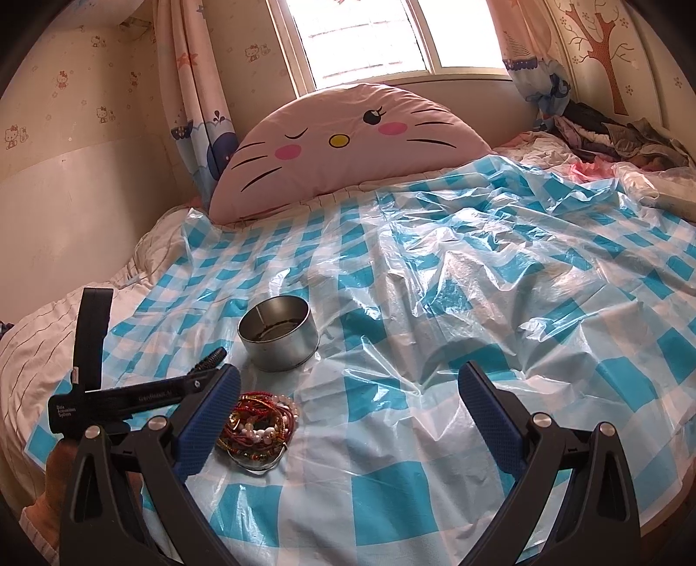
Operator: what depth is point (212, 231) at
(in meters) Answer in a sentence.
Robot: The range from the camera to point (212, 231) is 0.827 m.
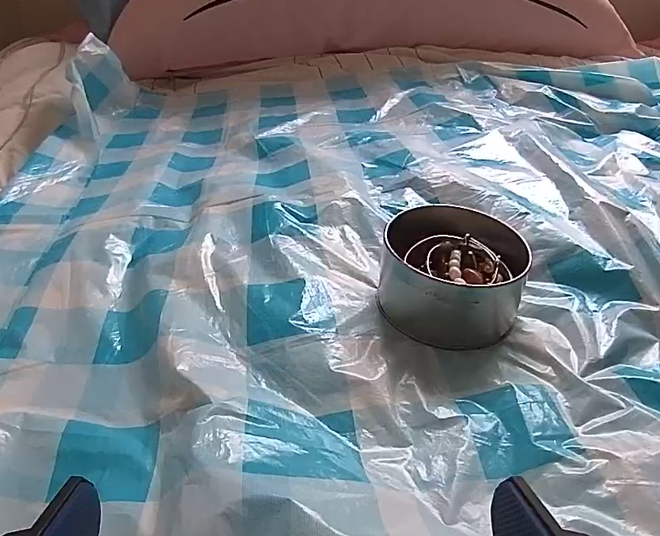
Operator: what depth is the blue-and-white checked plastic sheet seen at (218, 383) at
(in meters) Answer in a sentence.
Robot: The range from the camera to the blue-and-white checked plastic sheet seen at (218, 383) is 0.245 m.
